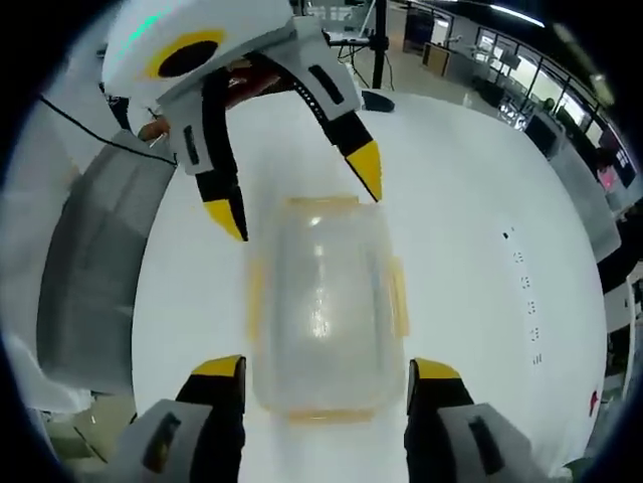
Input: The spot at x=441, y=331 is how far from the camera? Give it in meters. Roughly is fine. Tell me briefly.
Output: From where the picture was taken, the spot at x=441, y=331 is about 0.20 m away.
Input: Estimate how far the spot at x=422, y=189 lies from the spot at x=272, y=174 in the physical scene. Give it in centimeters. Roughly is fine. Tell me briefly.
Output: A string stretched from the spot at x=272, y=174 to the spot at x=422, y=189 would measure 23 cm.
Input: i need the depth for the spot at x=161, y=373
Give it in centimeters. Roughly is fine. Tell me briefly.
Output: The estimated depth of the spot at x=161, y=373 from the camera is 18 cm.
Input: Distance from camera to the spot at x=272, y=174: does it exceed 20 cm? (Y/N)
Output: Y
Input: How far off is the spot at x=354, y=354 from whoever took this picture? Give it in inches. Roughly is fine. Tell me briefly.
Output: The distance between the lens and the spot at x=354, y=354 is 8 in.
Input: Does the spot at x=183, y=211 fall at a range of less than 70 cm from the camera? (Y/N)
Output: Y
